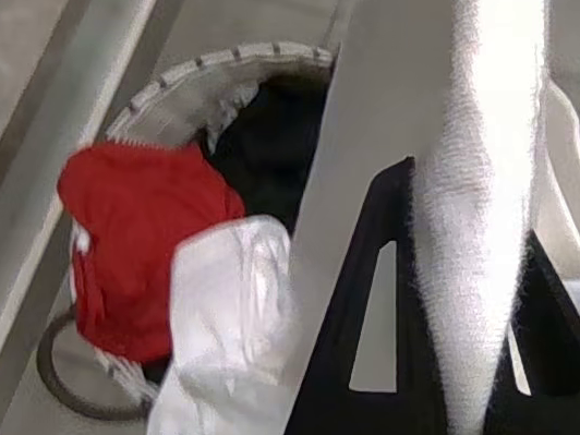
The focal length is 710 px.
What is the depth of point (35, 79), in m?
0.787
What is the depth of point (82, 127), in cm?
92.0
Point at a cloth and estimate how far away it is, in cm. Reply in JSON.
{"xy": [142, 193], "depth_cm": 65.3}
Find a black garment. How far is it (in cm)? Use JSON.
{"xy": [264, 155], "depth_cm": 69.2}
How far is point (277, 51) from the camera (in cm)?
69.4
